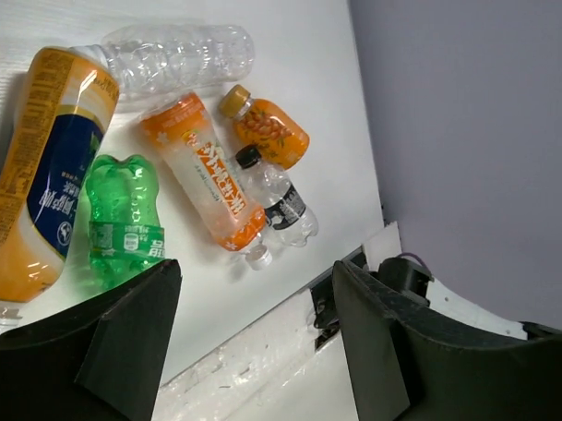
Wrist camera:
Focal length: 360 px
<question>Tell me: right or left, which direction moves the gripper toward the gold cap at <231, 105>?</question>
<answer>left</answer>
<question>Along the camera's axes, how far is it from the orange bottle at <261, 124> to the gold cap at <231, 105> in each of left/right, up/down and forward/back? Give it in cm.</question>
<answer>left: 3.7, then up: 2.1, then back: 0.6</answer>
